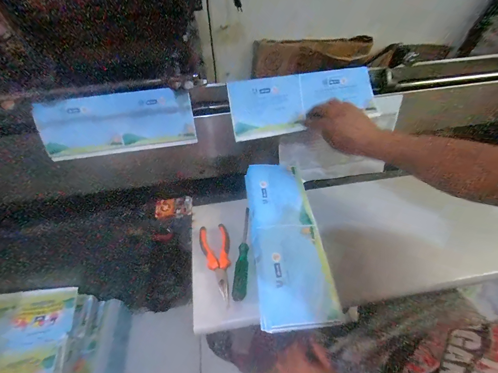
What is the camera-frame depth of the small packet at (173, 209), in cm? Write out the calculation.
Opposite edges: (154, 210), (192, 205)
Actual size across the line of sight ≈ 10.8 cm
Size in pixels = √((192 − 154)² + (210 − 205)²) = 38 px
Focal length ≈ 240 px
Depth = focal length × actual size ÷ size in pixels = 240 × 10.8 ÷ 38 = 68.2 cm
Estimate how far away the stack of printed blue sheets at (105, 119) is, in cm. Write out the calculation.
Opposite edges: (38, 132), (192, 112)
Actual size across the line of sight ≈ 32.3 cm
Size in pixels = √((192 − 38)² + (132 − 112)²) = 155 px
Depth = focal length × actual size ÷ size in pixels = 240 × 32.3 ÷ 155 = 50.0 cm
